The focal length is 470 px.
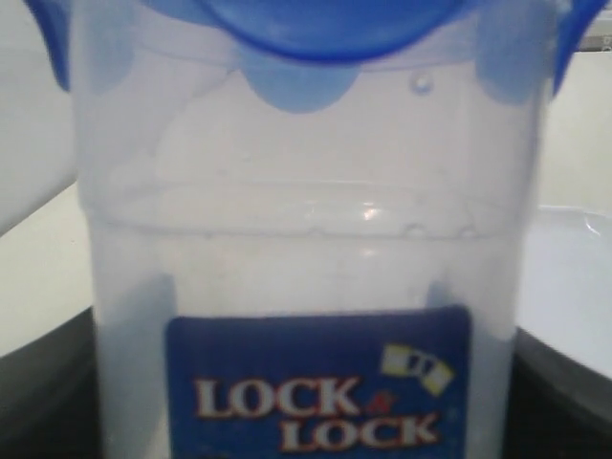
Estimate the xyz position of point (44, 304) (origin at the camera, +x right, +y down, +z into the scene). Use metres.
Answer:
(-0.179, 0.066, 0.328)

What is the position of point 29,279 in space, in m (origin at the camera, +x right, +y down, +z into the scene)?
(-0.205, 0.053, 0.355)

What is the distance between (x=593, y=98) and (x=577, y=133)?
4.45 inches

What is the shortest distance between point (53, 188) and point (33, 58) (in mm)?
127

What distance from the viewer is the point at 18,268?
0.370m

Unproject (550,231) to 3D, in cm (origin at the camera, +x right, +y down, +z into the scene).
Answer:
(17.8, 1.7, 34.4)

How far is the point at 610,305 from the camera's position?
27.7 cm

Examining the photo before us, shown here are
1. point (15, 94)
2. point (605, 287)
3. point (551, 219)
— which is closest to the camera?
point (605, 287)

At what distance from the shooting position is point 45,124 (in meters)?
0.472

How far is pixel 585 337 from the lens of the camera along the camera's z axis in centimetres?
25.8

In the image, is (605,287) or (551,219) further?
(551,219)

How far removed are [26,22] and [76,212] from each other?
0.182 meters

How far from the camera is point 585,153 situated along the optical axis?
449mm

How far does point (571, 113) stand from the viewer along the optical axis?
1.756ft

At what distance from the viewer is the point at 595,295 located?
285 millimetres

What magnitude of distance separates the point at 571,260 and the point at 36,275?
381mm

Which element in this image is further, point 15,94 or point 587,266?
point 15,94

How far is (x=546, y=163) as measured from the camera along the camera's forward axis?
17.29 inches

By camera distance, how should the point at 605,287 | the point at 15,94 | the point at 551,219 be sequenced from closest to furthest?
1. the point at 605,287
2. the point at 551,219
3. the point at 15,94

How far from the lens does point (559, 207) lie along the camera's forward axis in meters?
0.371

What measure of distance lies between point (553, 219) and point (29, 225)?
44.1 cm

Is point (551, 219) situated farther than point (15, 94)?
No

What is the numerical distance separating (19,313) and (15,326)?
14 millimetres
